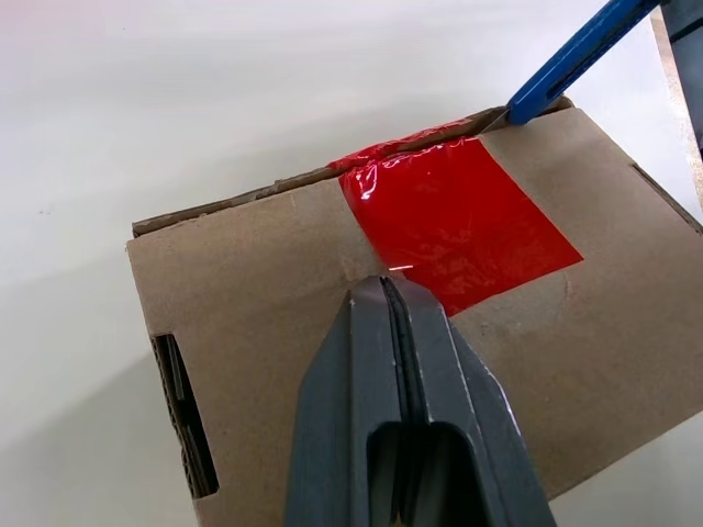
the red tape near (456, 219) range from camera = 11.6 cm
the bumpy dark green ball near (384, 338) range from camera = Not in the image
